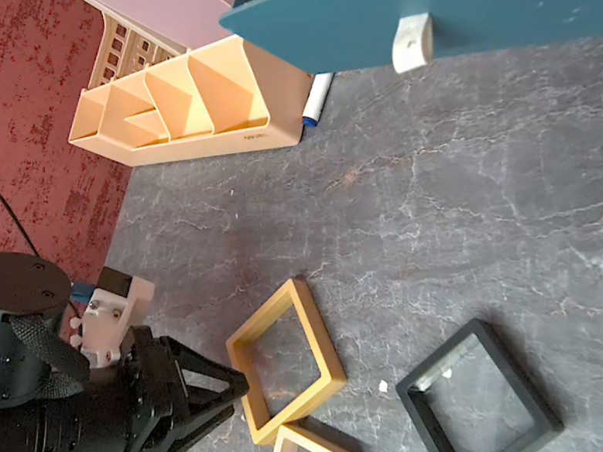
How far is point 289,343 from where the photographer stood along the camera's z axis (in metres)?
0.44

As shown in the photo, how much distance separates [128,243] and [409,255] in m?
0.42

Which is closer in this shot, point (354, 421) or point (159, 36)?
point (354, 421)

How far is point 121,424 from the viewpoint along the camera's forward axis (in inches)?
13.16

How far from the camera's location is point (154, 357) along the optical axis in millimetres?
346

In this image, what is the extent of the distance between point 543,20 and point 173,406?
0.946 feet

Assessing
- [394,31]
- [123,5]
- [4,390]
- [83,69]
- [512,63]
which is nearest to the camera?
[394,31]

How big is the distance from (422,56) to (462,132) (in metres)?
0.20

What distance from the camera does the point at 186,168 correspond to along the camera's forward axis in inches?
24.58

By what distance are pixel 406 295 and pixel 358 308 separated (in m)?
0.04

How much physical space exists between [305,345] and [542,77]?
256 millimetres

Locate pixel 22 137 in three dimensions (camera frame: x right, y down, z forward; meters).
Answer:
(-0.369, -0.110, 0.673)

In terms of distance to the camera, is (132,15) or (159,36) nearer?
(132,15)

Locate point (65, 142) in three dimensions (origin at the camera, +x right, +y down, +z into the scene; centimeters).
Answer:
(-33.1, -11.0, 71.4)

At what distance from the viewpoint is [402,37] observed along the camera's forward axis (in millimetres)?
202

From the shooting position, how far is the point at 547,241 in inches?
12.73

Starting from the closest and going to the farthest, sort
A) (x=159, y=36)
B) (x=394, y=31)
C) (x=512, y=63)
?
(x=394, y=31) < (x=512, y=63) < (x=159, y=36)

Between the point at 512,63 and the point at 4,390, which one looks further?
the point at 512,63

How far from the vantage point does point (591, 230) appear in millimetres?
309

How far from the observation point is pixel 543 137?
0.34 m

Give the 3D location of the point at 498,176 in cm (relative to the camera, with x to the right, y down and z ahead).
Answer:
(13.3, -3.2, 35.6)

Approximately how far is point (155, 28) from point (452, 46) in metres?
0.33

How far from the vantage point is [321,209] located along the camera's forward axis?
1.504 feet
